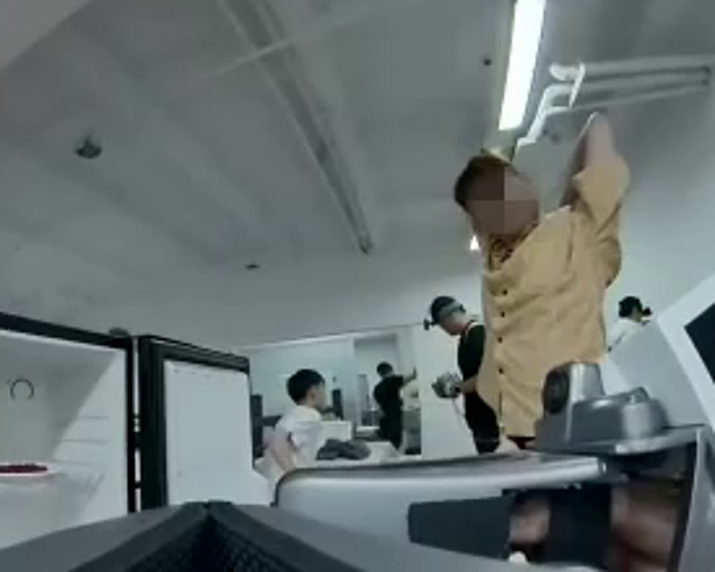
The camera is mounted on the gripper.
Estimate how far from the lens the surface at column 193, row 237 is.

4.45 m

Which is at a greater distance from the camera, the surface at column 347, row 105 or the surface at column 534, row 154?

the surface at column 534, row 154

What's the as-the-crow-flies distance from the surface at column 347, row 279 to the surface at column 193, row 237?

2.34 m

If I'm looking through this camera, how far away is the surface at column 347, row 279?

5.88 m

